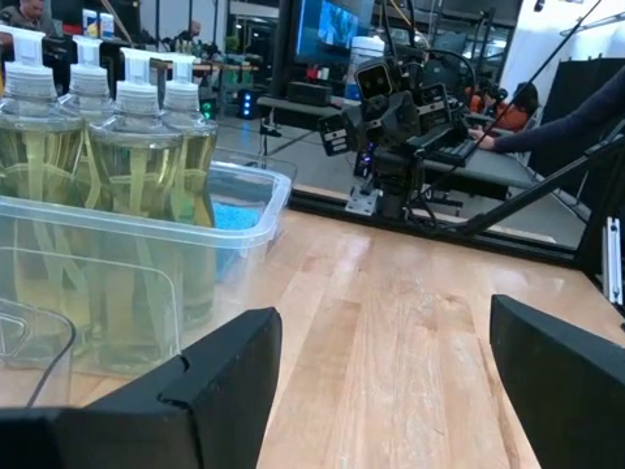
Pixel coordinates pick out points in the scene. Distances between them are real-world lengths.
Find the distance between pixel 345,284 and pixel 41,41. 15.5 inches.
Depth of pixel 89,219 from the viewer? 10.9 inches.
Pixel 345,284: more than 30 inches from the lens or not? No.
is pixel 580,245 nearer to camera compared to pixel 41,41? No.
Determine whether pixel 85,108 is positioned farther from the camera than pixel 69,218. Yes.
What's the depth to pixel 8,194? 12.4 inches.
